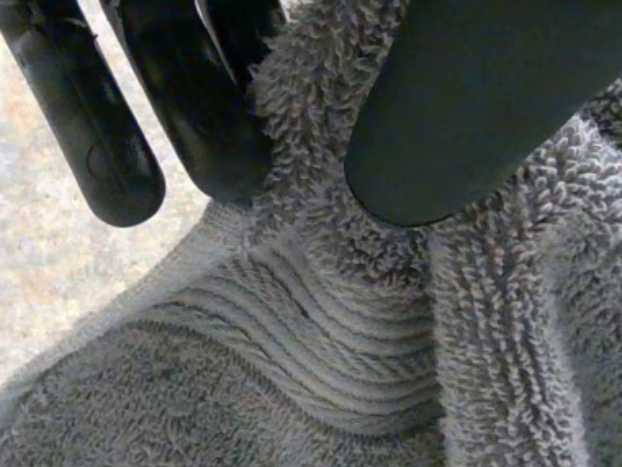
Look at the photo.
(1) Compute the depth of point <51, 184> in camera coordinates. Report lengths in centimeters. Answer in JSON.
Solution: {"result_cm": 65.4}
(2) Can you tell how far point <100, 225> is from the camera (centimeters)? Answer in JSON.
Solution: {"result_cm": 66.4}
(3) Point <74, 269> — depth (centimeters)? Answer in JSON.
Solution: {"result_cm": 66.1}
